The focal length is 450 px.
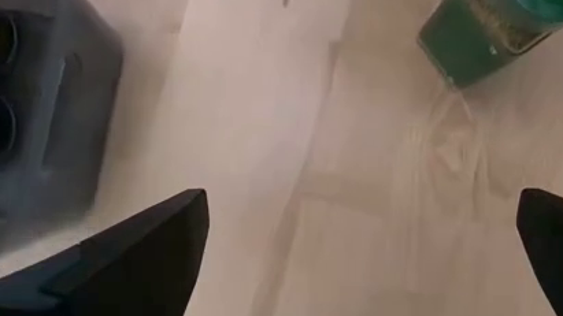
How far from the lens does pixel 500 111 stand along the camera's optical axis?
0.246 m

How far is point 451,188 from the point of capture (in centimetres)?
24.6

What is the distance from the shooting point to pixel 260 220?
25.2cm

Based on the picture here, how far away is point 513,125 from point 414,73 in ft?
0.212

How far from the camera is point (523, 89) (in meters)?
0.246

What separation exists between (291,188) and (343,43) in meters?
0.089

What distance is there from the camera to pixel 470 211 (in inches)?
9.62

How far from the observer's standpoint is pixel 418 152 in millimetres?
248

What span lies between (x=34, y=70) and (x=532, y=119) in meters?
0.287

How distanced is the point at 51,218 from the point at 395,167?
0.178 metres

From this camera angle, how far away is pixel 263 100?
0.839 ft

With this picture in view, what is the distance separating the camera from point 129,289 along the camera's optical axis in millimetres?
76

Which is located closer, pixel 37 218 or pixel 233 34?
pixel 37 218

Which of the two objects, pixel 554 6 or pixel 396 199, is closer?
pixel 554 6

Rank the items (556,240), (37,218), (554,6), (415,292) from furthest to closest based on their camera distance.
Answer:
(415,292) → (37,218) → (554,6) → (556,240)

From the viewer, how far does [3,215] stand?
25.8 centimetres

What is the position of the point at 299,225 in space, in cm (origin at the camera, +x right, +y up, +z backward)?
(1.0, -3.7, -25.0)

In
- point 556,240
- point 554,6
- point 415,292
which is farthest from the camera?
point 415,292

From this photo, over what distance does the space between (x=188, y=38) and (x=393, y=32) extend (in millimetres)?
120

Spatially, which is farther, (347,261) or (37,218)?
(347,261)

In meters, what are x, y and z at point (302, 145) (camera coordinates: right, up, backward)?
(0.012, 0.007, -0.253)

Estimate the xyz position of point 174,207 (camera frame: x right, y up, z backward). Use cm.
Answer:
(-2.2, -1.0, -9.6)
